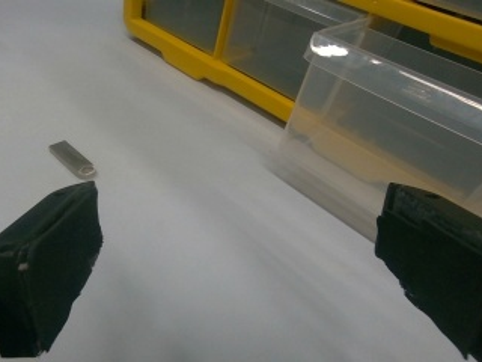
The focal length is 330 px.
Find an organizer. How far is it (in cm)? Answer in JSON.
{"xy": [405, 119], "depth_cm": 16.0}
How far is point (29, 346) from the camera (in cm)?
6.6
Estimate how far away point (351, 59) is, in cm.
16.0
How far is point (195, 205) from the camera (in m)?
0.204
